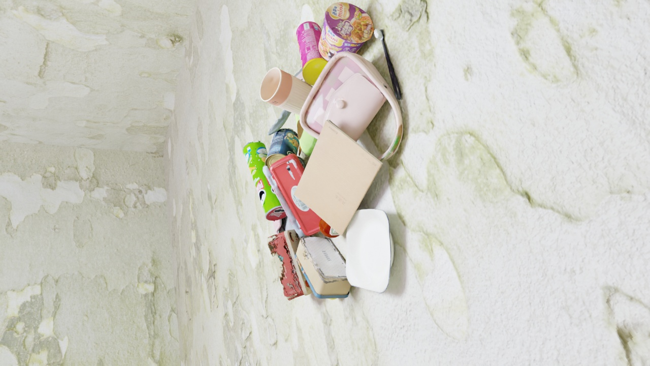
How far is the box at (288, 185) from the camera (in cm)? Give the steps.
Edges: (279, 159), (319, 232)
Physical span parallel to the image plane ≈ 20.5 cm
Span in pixels = sqrt((319 - 279)^2 + (232 - 159)^2) = 83 px
Focal length ≈ 470 px
Distance = focal length * physical span / span in pixels = 470 * 20.5 / 83 = 116.1 cm
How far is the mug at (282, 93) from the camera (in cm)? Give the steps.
Edges: (262, 80), (305, 101)
Physical span parallel to the image plane ≈ 11.3 cm
Span in pixels = sqrt((305 - 262)^2 + (101 - 80)^2) = 48 px
Distance = focal length * physical span / span in pixels = 470 * 11.3 / 48 = 110.6 cm
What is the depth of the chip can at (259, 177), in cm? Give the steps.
Edges: (252, 141), (278, 220)
Physical span parallel to the image plane ≈ 23.1 cm
Span in pixels = sqrt((278 - 252)^2 + (220 - 141)^2) = 83 px
Distance = focal length * physical span / span in pixels = 470 * 23.1 / 83 = 130.8 cm
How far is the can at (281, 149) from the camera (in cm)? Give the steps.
Edges: (296, 132), (265, 165)
Physical span parallel to the image plane ≈ 11.9 cm
Span in pixels = sqrt((296 - 265)^2 + (165 - 132)^2) = 45 px
Distance = focal length * physical span / span in pixels = 470 * 11.9 / 45 = 124.3 cm
